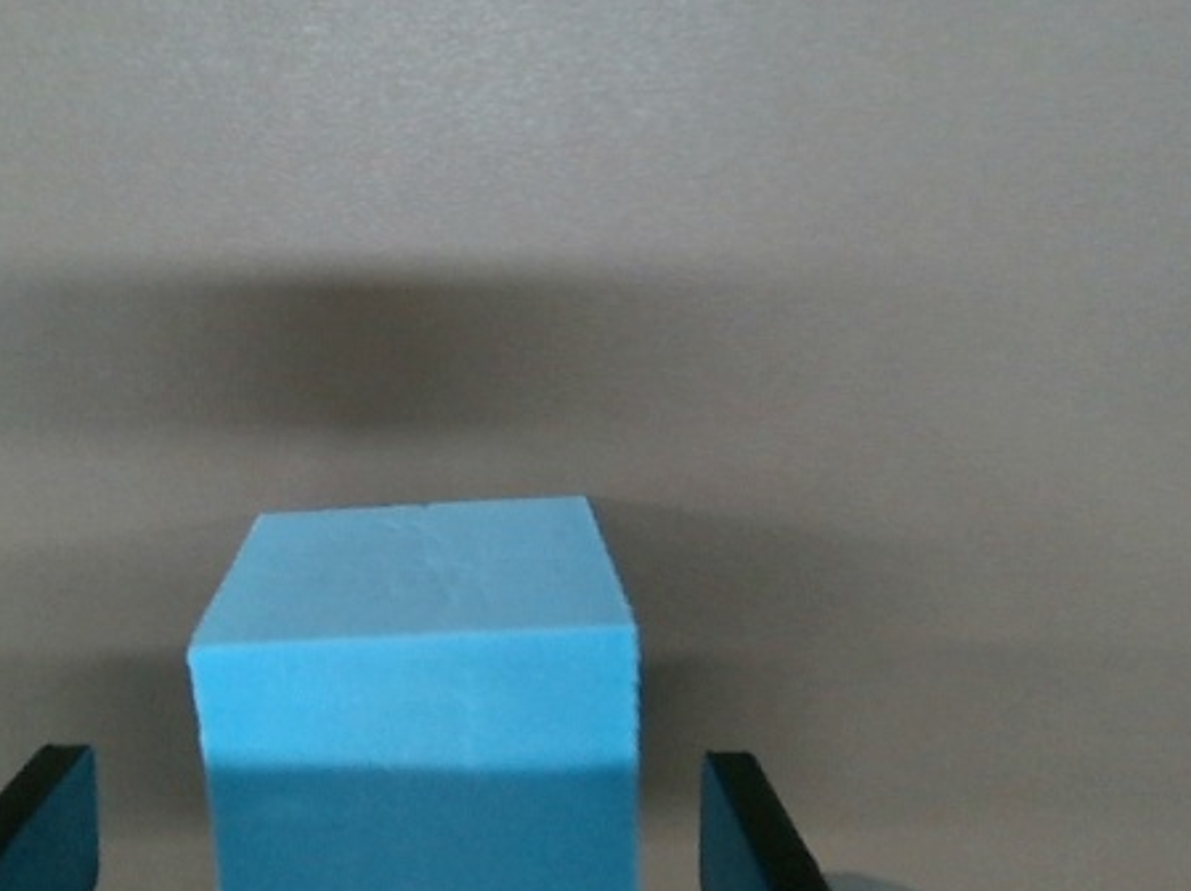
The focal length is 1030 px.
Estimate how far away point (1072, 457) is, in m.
0.196
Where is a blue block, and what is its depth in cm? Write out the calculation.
Location: (415, 674)
Edges: (206, 756), (636, 752)
Apparent span = √((636 − 206)² + (756 − 752)²) = 430 px
Real span ≈ 5.9 cm
Distance from the camera = focal length × real span ÷ apparent span = 1030 × 5.9 ÷ 430 = 14.1 cm
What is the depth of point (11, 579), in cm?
19.5
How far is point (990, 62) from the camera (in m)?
0.181
